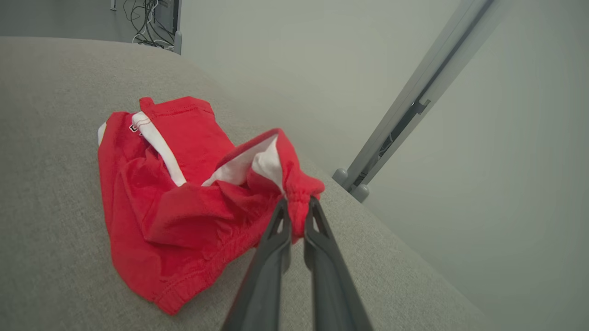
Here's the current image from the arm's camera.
pixel (521,280) or pixel (52,215) in front	Pixel (52,215).
pixel (108,14) or pixel (499,195) in front	Pixel (499,195).
pixel (359,195) or pixel (442,73) in front	Pixel (442,73).
estimated depth of pixel (518,304)	47.1 cm.
direct distance pixel (518,304)–pixel (108,14)	235.5 cm.
